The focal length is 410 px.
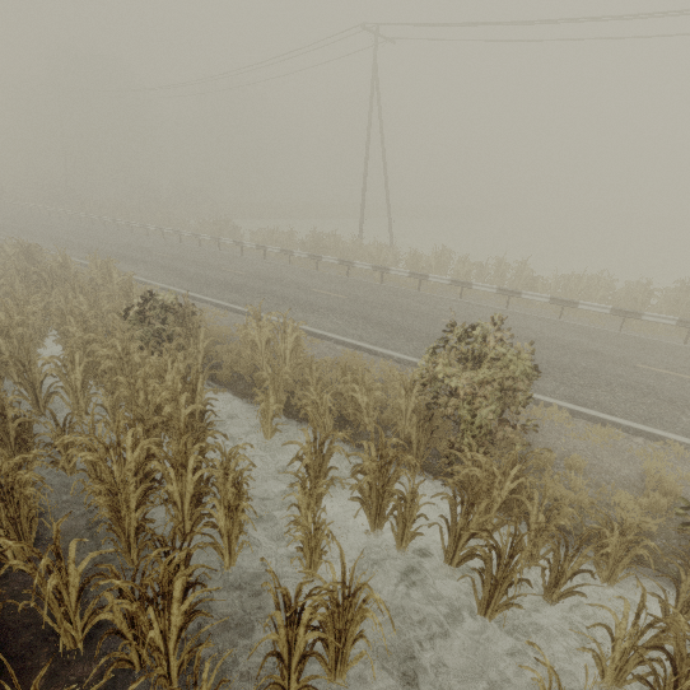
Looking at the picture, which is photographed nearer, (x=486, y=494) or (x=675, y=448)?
(x=486, y=494)

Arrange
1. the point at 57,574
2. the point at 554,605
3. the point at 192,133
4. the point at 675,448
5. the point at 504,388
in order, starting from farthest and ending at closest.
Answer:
the point at 192,133 → the point at 675,448 → the point at 504,388 → the point at 554,605 → the point at 57,574

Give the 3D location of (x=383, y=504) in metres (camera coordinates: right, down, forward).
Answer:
(0.58, 2.40, 5.98)

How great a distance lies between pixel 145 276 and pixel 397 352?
12936 millimetres

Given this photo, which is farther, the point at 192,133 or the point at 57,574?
the point at 192,133

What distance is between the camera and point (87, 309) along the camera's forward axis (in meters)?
11.3

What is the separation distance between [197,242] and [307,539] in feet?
91.3

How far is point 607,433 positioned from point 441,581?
5341 mm

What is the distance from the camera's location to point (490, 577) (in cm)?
470

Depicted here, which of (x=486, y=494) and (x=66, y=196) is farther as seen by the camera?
(x=66, y=196)

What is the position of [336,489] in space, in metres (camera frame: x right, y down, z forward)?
(-0.15, 2.59, 7.14)

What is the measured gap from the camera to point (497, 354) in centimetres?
713

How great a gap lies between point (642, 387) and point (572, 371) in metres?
1.58

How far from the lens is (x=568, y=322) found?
15.4m

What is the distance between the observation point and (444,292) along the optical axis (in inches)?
771

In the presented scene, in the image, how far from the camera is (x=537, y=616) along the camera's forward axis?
17.0ft

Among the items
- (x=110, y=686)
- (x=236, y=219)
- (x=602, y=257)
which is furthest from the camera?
(x=236, y=219)
